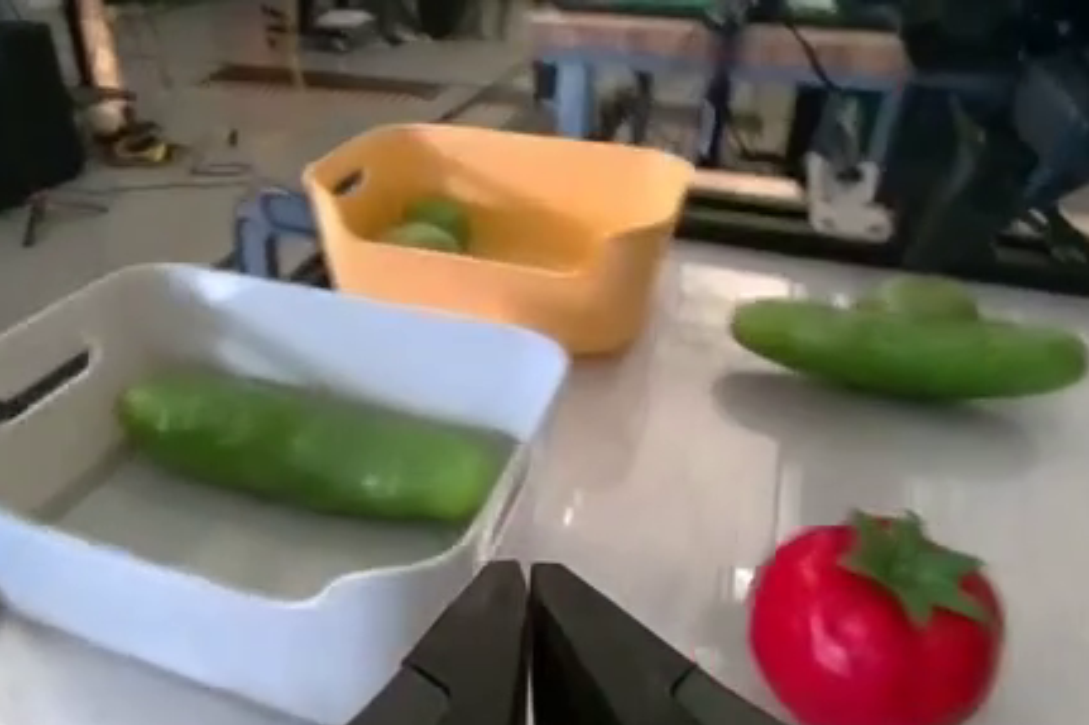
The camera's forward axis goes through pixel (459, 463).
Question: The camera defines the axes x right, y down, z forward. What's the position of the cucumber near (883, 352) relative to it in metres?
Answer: (0.209, -0.054, 0.400)

